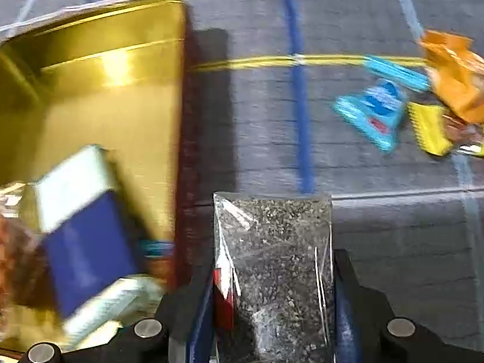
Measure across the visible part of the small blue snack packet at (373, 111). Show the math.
Actual size ~ 3.7 cm
Edge pixels: (359, 129), (397, 84)
Size in the image = sqrt((397 - 359)**2 + (129 - 84)**2) = 59 px
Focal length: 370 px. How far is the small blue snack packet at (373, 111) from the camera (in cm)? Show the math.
Depth = focal length * actual size / size in the image = 370 * 3.7 / 59 = 23.2 cm
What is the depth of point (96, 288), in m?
0.15
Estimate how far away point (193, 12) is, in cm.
29.3
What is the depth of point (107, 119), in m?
0.25
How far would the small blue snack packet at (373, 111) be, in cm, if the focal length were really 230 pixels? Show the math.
Depth = focal length * actual size / size in the image = 230 * 3.7 / 59 = 14.4 cm
